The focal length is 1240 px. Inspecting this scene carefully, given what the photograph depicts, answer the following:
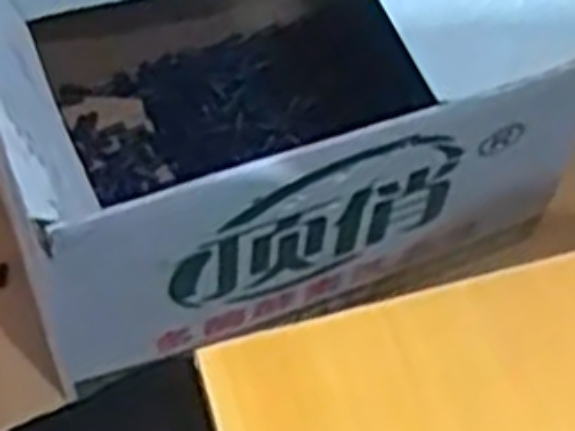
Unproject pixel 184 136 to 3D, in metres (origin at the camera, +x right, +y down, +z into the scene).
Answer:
(-0.085, -0.065, 1.016)

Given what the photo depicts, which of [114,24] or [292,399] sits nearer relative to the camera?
[292,399]

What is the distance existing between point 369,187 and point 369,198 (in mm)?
11

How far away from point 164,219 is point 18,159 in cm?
9.0

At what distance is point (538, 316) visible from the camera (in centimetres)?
42.2

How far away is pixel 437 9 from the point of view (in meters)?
0.840

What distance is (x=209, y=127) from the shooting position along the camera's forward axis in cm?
101.6

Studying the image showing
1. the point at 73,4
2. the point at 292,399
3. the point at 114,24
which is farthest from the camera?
the point at 114,24

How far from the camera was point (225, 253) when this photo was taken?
0.776 m

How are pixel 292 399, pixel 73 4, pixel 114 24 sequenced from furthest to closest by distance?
pixel 114 24 > pixel 73 4 > pixel 292 399

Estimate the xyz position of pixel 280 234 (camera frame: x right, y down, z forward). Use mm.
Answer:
(-5, 12, 785)

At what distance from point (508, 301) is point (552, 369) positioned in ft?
0.086

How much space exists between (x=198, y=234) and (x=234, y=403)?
0.346 m

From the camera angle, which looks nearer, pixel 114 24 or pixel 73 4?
pixel 73 4

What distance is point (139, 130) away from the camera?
3.347ft

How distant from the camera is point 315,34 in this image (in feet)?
3.504

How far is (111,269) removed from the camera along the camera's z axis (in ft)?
2.414

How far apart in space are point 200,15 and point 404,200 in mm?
335

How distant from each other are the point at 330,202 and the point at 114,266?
141 millimetres

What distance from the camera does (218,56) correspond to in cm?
107.3

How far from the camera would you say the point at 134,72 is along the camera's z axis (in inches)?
42.04

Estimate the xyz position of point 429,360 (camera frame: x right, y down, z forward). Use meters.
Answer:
(0.046, 0.047, 0.413)
